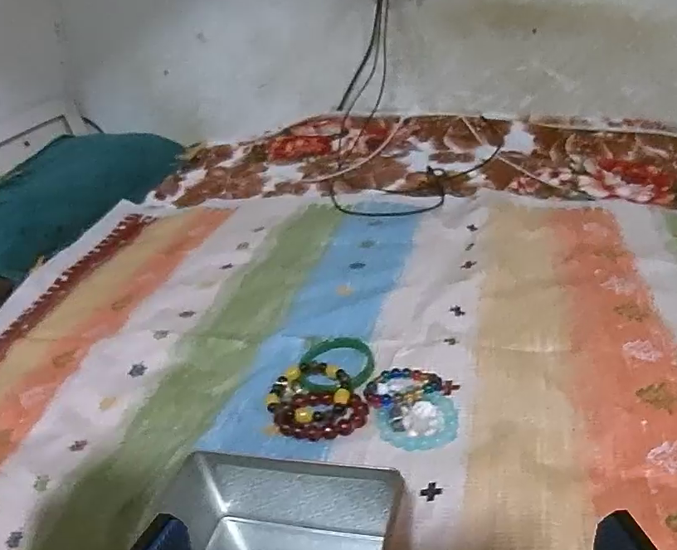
- Tell me how far into the scene the surface at column 227, row 537 sits, measured from the camera. A rough figure will do. Say it as you would aloud.
- three hundred seventeen millimetres
- What distance separates the surface at column 379, row 282 from the surface at column 652, row 484? A rough figure will do. Say it as you would aloud.
- three hundred eighty-nine millimetres
- is the surface at column 652, row 484 nearer to camera compared to the surface at column 379, row 282
(yes/no)
- yes
- Give the depth of the surface at column 484, row 425 relative to the camera. A rough figure will do. Say it as you would aloud.
- three hundred eighty millimetres
- How far do you reckon the surface at column 484, row 425 is from the surface at column 159, row 90? A rough figure will do. Say it as you would aloud.
- one thousand two hundred twenty-three millimetres
- Depth reading at the surface at column 193, row 363? A rough figure will do. Say it as you would aloud.
- five hundred twenty-one millimetres
- is the surface at column 293, row 30 further away than 2500 millimetres from cam
(yes/no)
- no
- Along the viewing direction, how far away is the surface at column 159, row 90? A rough figure will do. Say it as you would aloud.
- one thousand two hundred forty-seven millimetres
